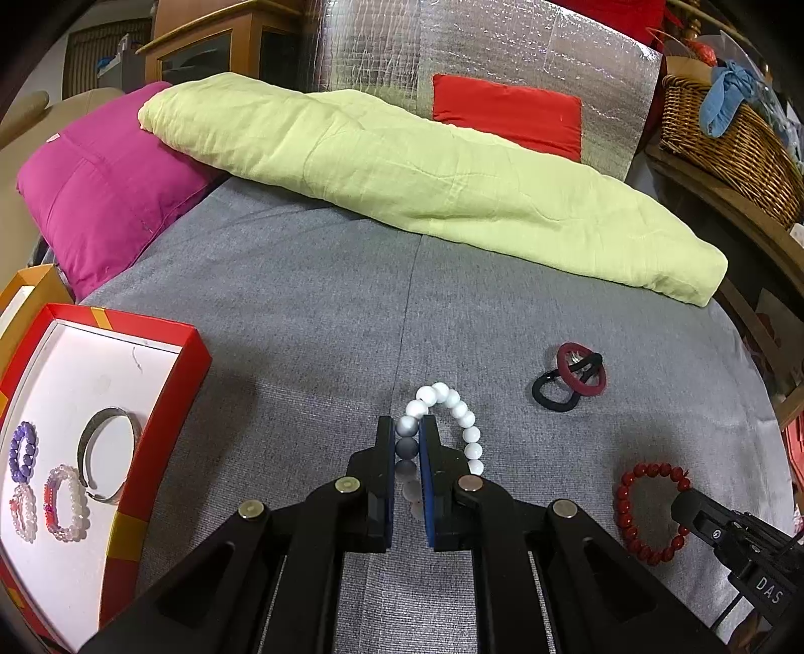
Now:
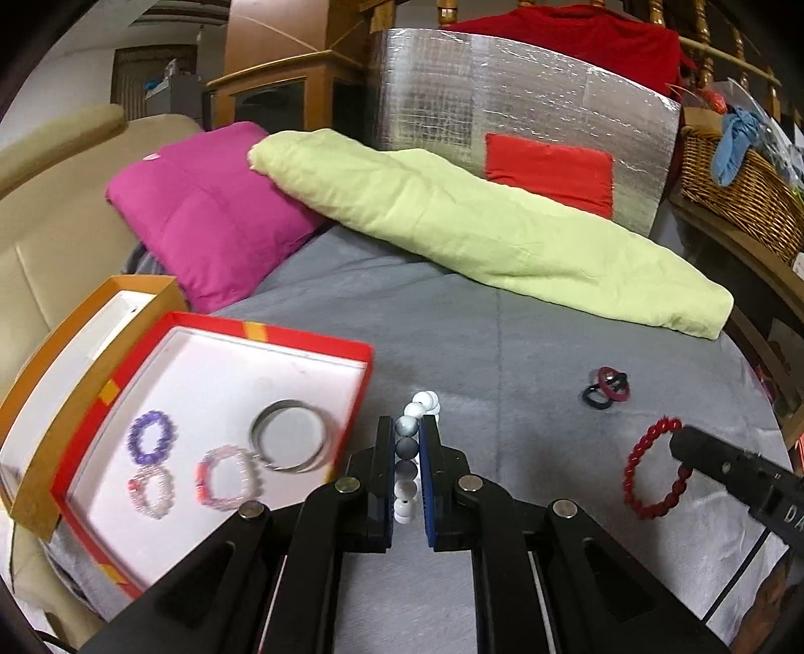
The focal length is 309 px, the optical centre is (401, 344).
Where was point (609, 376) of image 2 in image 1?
[576, 357]
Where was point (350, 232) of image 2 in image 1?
[242, 182]
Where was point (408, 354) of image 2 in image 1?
[268, 331]
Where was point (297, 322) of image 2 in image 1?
[155, 299]
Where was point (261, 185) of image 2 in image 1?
[149, 145]
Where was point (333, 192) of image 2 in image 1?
[214, 136]
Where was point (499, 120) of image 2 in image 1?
[449, 60]
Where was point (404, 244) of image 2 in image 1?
[297, 186]
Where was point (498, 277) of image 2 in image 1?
[420, 220]
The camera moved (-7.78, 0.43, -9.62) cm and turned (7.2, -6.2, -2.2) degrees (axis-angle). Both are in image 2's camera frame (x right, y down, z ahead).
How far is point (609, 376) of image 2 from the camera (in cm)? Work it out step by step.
In image 1: (576, 357)
Lens distortion: too large to triangulate
Depth ≈ 27.7 cm
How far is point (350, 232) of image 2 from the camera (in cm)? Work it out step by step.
In image 1: (242, 182)
Lens distortion: too large to triangulate
Depth ≈ 46.3 cm
